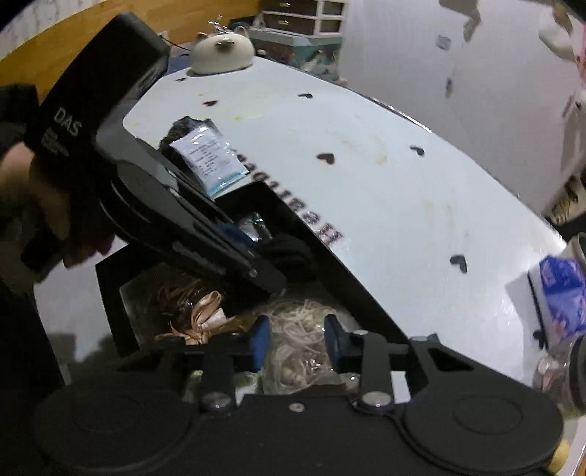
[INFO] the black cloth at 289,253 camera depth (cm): 21.1
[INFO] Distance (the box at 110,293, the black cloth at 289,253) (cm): 16.1
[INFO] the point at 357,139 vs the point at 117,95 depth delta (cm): 33.5
